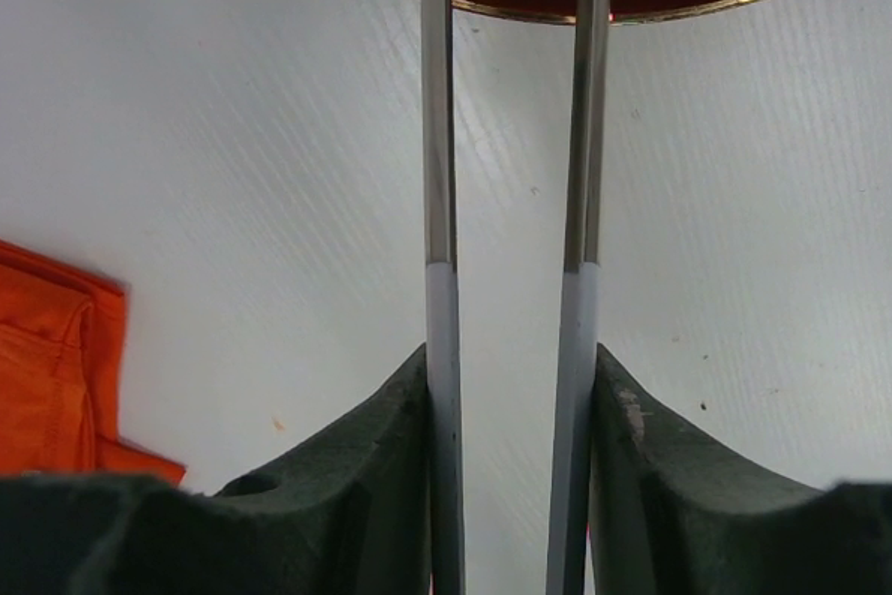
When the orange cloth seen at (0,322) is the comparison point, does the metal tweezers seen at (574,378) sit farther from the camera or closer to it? closer
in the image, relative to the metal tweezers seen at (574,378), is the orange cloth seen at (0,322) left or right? left
